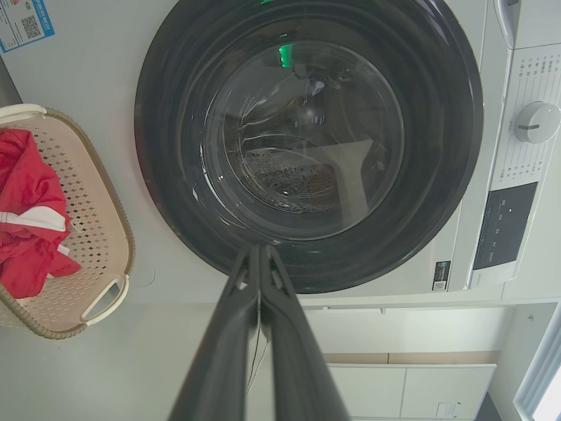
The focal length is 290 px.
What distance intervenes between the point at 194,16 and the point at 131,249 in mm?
355

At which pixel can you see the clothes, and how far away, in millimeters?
[7, 205], 302 millimeters

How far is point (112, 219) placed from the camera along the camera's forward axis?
0.45 meters

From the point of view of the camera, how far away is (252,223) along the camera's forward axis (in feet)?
1.58

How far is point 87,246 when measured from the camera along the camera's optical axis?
0.45 m

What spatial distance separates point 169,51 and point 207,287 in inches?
15.31

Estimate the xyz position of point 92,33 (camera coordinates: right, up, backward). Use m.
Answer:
(-0.239, 0.226, -0.353)

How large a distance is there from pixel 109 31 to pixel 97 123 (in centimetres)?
12.1

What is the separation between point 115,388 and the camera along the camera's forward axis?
0.59 metres

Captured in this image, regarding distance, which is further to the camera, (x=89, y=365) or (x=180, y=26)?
(x=89, y=365)

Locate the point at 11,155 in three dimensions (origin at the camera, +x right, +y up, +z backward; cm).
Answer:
(-32.4, 6.7, -32.1)

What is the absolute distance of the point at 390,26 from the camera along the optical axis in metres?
0.32

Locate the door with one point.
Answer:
(451,151)

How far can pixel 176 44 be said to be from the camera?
33.8 centimetres

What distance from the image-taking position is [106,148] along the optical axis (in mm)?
414

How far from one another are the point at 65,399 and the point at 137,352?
0.769 ft

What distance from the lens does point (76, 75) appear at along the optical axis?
37.3 centimetres

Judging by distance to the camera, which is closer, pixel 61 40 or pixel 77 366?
pixel 61 40
